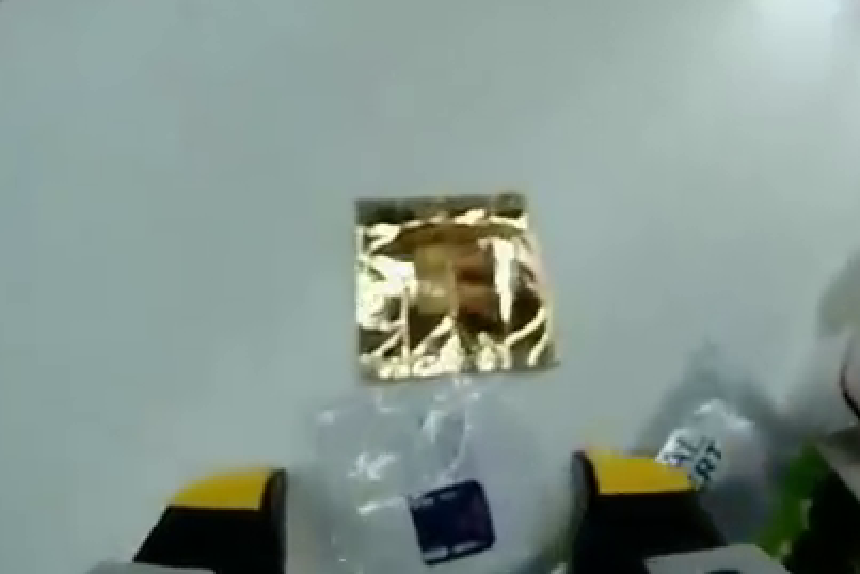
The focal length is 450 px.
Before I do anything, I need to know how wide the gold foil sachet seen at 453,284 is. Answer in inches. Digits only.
2.5
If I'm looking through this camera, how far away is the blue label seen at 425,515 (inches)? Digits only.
4.5
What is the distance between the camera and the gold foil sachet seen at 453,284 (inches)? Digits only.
5.8
